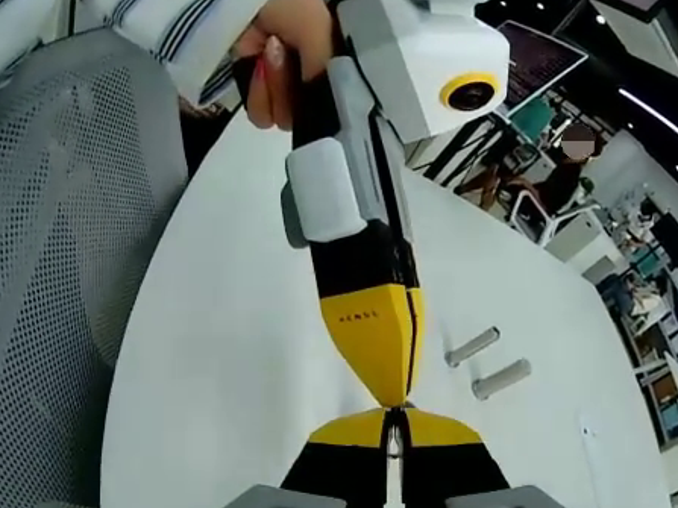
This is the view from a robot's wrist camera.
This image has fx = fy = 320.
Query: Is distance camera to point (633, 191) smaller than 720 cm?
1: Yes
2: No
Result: 1: Yes
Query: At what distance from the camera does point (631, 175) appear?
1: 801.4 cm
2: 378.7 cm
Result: 2: 378.7 cm
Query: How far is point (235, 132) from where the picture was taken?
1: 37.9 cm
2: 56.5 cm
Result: 1: 37.9 cm
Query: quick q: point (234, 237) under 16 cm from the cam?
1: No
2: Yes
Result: 1: No
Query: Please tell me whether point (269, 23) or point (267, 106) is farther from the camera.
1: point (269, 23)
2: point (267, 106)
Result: 2: point (267, 106)
